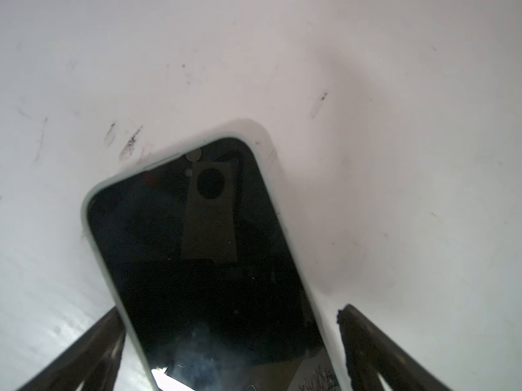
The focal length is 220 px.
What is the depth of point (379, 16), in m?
0.100
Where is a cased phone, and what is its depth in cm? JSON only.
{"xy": [208, 253], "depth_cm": 9.3}
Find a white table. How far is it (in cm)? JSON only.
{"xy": [21, 84], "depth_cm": 8.6}
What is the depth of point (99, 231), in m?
0.089
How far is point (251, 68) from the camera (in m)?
0.095
